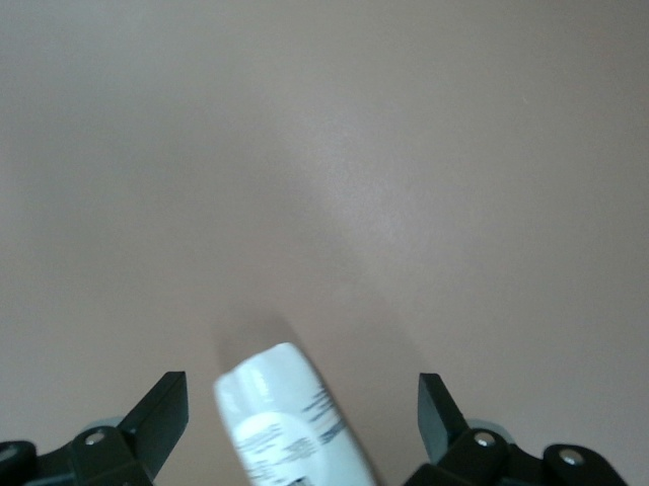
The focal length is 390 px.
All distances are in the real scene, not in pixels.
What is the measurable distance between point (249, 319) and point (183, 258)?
0.292ft

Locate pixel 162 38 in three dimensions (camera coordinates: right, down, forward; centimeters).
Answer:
(-17.7, -22.4, 41.7)

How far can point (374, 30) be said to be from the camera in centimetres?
37.0

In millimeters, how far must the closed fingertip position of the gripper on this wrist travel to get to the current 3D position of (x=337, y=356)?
169

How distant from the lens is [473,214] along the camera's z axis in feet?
1.071

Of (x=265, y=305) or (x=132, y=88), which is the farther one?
(x=132, y=88)

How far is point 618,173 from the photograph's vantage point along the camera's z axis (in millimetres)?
309

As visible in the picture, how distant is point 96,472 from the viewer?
0.088 metres

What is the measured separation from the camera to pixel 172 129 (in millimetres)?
397

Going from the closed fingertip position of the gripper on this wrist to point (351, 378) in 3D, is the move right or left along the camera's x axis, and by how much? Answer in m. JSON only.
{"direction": "right", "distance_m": 0.030}

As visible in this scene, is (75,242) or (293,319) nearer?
(293,319)

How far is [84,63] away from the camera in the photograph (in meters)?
0.433

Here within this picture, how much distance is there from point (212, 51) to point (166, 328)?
0.282 metres

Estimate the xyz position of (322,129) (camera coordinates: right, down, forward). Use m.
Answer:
(-0.004, -0.110, 0.364)

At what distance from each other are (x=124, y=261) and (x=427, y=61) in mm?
344

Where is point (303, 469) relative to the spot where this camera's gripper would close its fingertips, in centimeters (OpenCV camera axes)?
(-0.5, 8.4, 9.3)

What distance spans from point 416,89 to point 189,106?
225 millimetres

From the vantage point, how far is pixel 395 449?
1.015 feet

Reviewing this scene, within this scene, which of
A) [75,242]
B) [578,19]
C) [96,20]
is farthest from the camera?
[96,20]

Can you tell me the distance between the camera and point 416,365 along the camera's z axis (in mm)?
317

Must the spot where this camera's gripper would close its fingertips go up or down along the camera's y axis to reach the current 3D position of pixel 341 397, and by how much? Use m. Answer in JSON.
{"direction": "down", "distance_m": 0.062}

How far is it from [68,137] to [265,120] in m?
0.224

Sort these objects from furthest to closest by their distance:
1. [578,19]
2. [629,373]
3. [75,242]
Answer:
[75,242]
[578,19]
[629,373]

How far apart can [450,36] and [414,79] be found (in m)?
0.051

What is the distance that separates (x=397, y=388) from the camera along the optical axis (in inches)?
12.47

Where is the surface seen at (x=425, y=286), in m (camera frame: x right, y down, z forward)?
(0.081, 0.032, 0.325)

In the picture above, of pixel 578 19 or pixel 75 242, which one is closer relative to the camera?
pixel 578 19
